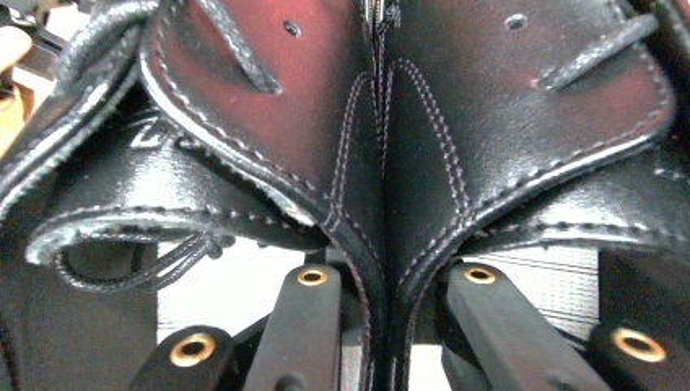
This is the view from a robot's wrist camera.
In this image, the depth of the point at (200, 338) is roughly 6.1 cm.
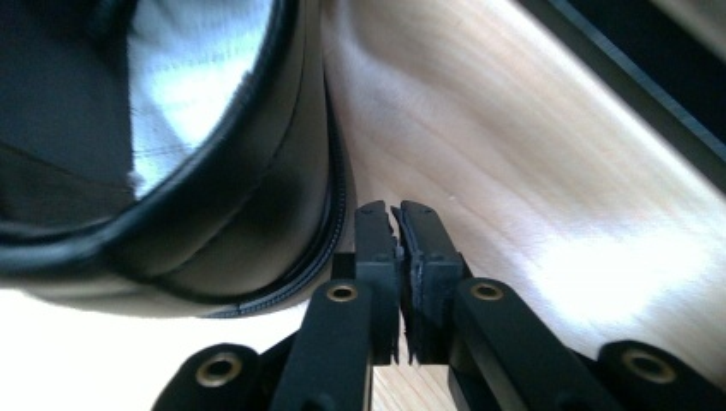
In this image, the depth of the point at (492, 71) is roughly 14.9 cm.
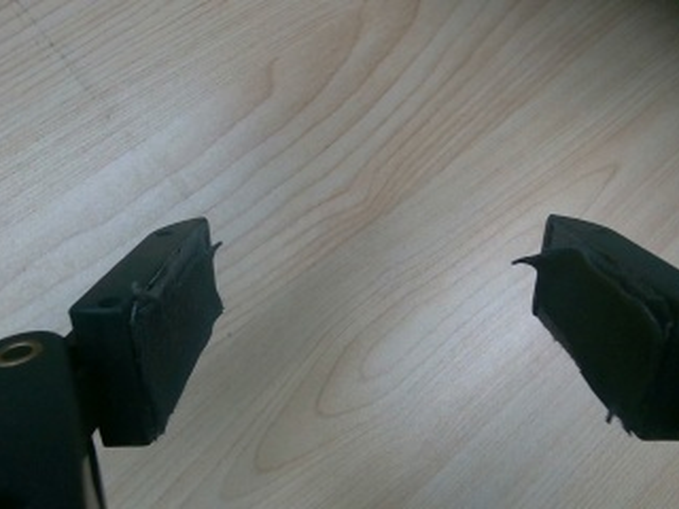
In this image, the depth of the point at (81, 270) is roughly 17.6 cm.
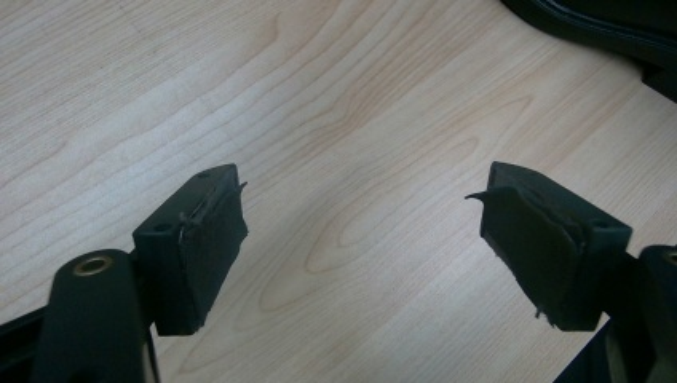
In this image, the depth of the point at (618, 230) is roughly 6.7 cm.
